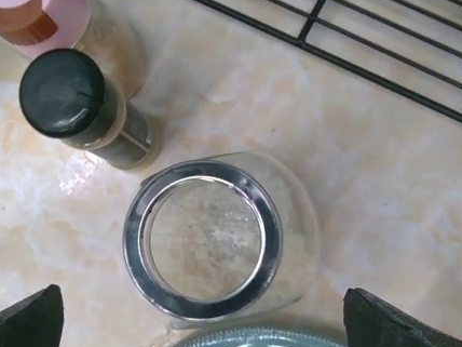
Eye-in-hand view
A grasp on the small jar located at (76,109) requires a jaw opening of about 3.7 cm.
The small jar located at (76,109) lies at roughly 20.5 cm from the camera.
